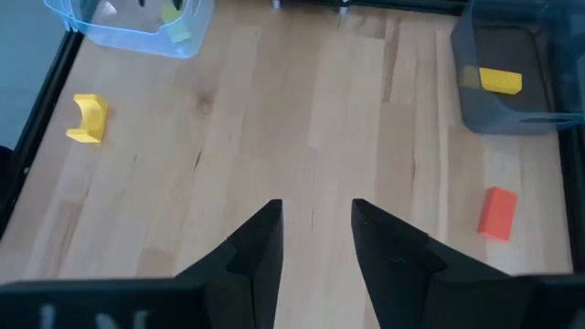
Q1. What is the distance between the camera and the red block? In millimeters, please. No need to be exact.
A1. About 357mm

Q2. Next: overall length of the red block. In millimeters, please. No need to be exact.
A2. About 64mm

